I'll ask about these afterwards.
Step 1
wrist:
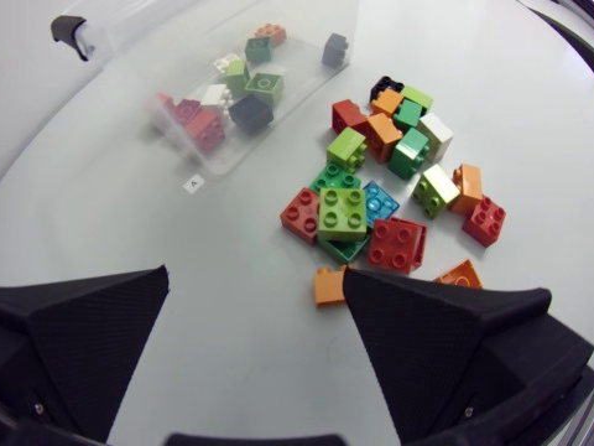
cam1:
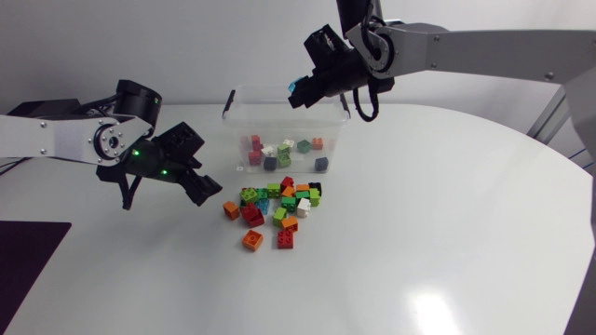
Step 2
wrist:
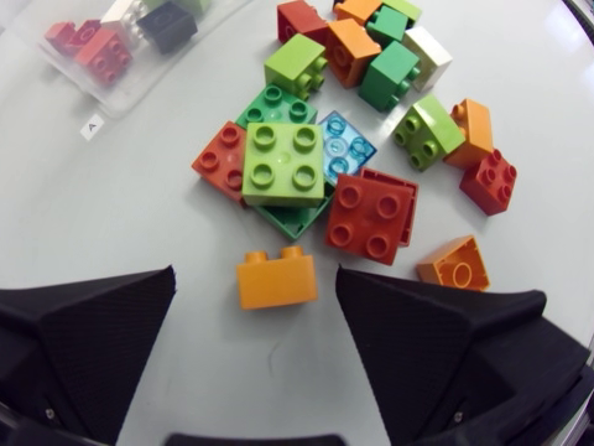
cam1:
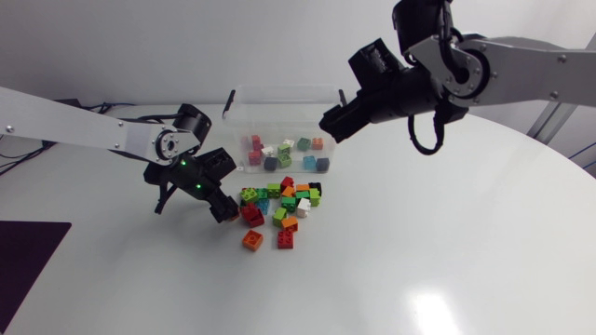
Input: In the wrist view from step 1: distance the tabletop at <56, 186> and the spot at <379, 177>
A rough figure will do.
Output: Approximately 393mm
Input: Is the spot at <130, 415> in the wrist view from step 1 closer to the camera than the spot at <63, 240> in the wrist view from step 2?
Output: Nope
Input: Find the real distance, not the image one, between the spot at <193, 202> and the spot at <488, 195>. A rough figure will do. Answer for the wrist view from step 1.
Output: Approximately 282mm
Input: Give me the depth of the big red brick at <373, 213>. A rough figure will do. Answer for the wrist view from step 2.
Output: Approximately 110mm
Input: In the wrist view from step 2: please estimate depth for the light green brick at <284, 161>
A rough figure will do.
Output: Approximately 107mm
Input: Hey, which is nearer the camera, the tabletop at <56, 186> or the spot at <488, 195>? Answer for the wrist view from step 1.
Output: The spot at <488, 195>
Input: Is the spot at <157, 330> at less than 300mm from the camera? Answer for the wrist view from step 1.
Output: Yep
